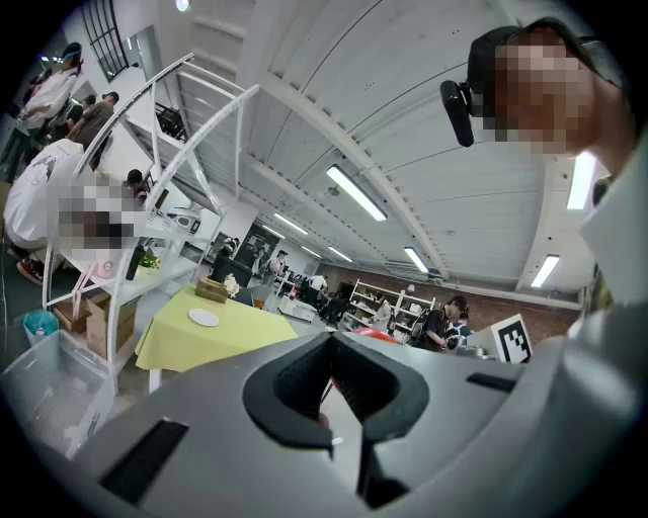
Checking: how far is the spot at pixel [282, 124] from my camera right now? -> approximately 1776 mm
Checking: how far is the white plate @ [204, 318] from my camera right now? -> approximately 596 mm
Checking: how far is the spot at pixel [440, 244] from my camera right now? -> approximately 2864 mm
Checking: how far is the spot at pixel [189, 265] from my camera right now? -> approximately 1671 mm
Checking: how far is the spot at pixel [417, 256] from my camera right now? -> approximately 3072 mm
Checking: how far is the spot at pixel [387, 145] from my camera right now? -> approximately 1535 mm
